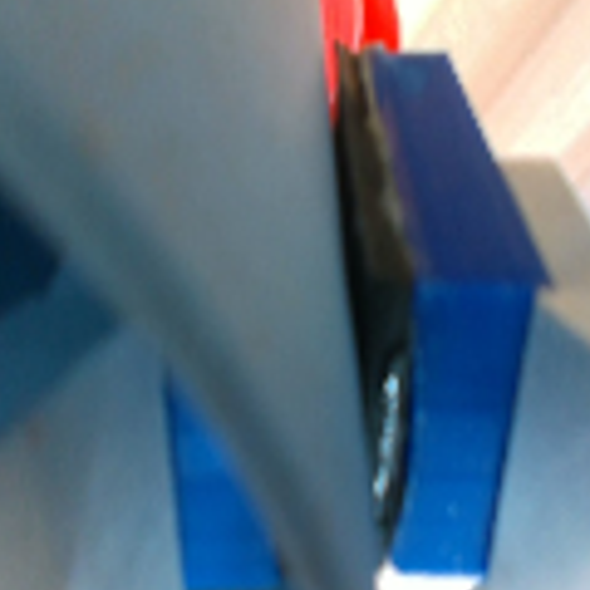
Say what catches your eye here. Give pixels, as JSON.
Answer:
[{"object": "cup", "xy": [341, 17]}]

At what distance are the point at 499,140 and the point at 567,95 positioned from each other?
52 mm

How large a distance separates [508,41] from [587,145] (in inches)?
3.99

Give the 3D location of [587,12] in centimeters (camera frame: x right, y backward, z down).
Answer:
(19.7, -41.2, -14.2)

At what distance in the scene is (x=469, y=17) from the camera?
401 mm

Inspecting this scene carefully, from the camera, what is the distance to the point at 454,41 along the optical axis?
40.7cm

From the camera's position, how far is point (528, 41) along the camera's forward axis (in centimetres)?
41.6

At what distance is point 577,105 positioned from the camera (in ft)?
1.461

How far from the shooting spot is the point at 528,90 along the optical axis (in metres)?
0.433

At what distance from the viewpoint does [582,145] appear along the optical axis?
463 mm

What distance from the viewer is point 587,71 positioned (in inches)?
17.05

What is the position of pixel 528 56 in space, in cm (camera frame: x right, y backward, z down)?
(16.0, -42.1, -12.3)

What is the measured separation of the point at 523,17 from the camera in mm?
407
